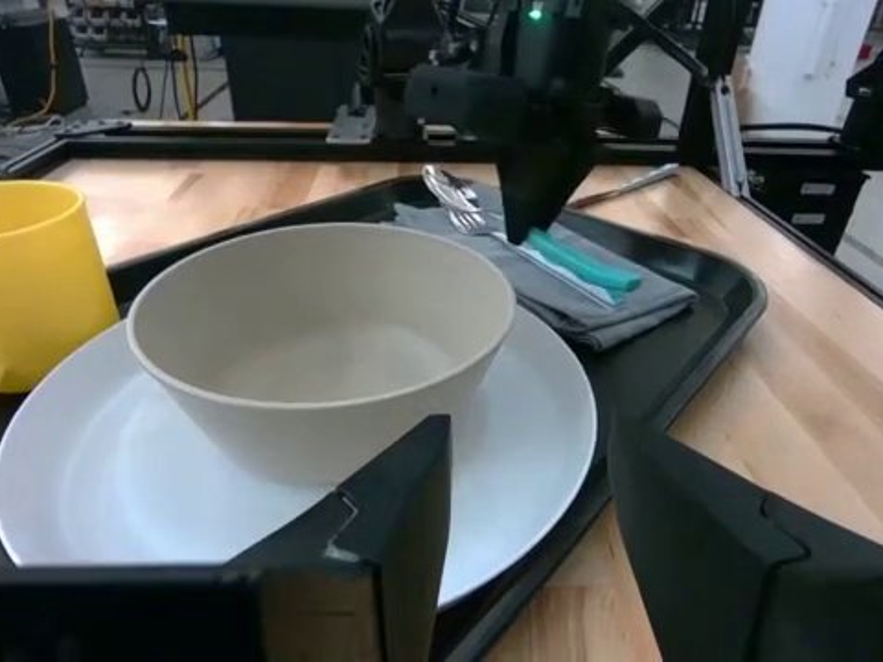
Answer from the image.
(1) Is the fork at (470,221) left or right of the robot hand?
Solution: left
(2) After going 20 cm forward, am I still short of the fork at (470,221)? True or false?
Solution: True
